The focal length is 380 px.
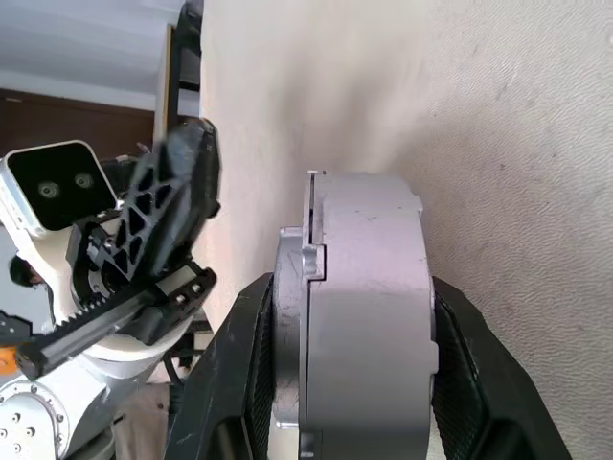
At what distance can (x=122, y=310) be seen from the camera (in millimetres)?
133

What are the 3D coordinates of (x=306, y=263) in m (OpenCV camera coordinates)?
(0.001, 0.007, 0.073)

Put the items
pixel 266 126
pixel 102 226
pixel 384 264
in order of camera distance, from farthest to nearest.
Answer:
pixel 266 126 → pixel 102 226 → pixel 384 264

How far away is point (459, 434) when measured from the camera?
0.218 feet

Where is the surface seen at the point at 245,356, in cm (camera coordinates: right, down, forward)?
(-1.0, 2.3, 6.7)

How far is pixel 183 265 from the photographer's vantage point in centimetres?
15.6

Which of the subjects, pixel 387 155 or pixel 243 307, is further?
pixel 387 155

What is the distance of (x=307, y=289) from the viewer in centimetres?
7.0

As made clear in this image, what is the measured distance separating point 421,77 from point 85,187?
15.9cm

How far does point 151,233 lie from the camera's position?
12.3 centimetres

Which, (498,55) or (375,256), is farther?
(498,55)

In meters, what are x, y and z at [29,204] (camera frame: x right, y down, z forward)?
(-0.120, -0.010, 0.163)

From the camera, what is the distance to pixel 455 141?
0.387 feet

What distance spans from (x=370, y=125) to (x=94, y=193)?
0.444 ft

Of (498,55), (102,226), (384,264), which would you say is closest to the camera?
(384,264)

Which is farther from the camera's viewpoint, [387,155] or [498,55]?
[387,155]

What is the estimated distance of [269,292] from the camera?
0.085 metres

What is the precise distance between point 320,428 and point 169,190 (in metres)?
0.081

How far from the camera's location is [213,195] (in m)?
0.125

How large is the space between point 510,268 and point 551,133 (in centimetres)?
3.5

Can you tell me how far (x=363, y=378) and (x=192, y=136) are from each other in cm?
8.0

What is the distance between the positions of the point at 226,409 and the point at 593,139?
0.310 feet

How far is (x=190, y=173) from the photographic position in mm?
111
